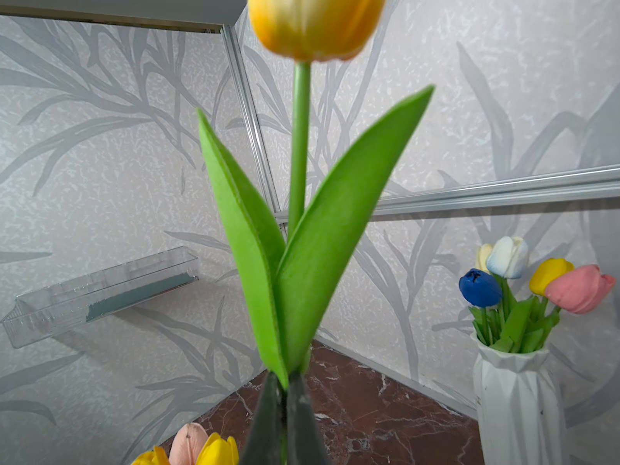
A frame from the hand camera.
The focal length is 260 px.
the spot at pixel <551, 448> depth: 12.5 in
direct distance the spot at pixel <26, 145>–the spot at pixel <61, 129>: 2.8 in
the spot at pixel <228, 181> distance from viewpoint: 3.0 in
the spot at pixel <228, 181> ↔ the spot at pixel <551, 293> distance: 13.5 in
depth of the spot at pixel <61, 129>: 20.8 in
